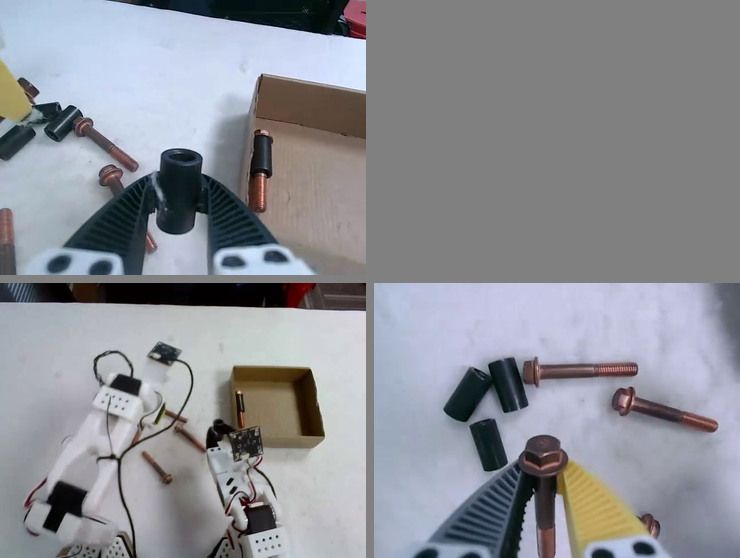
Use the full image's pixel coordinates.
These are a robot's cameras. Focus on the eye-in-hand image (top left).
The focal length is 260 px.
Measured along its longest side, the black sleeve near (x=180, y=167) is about forty-two millimetres.
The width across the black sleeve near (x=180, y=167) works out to twenty-two millimetres.
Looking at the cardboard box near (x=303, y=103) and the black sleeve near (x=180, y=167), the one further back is the cardboard box.
